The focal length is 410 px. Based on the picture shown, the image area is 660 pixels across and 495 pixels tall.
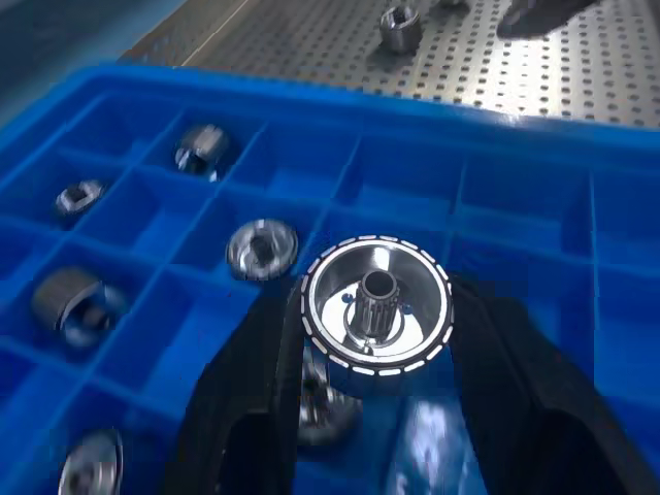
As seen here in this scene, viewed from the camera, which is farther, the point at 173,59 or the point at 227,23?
the point at 227,23

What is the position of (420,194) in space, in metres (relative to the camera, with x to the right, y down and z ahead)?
(0.049, -0.030, 0.222)

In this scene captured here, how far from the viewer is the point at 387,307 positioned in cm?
8.7

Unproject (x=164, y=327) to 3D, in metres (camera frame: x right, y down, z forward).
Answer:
(-0.074, 0.035, 0.180)

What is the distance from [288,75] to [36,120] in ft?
0.65

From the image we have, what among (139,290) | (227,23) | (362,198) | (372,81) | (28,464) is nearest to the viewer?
(28,464)

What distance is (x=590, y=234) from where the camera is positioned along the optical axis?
0.17 meters

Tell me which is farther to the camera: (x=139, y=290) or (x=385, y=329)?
(x=139, y=290)

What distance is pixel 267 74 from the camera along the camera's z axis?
35.4 centimetres

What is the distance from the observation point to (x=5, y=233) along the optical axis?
0.678 ft

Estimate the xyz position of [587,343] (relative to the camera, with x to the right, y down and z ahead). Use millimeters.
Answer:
(91, 34, 143)

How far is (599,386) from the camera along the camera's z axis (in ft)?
0.43

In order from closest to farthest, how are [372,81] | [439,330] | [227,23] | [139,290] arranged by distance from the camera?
[439,330] → [139,290] → [372,81] → [227,23]

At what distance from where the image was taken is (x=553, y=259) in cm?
16.0

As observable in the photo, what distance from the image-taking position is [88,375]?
0.482 feet

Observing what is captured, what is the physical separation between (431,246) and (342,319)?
93mm

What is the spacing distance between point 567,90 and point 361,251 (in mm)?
290

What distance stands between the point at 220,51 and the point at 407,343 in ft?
1.27

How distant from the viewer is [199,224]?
0.19m

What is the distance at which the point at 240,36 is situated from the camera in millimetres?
403

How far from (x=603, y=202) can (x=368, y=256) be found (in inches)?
5.71

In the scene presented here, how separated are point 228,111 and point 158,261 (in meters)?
0.10

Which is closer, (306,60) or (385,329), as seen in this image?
(385,329)
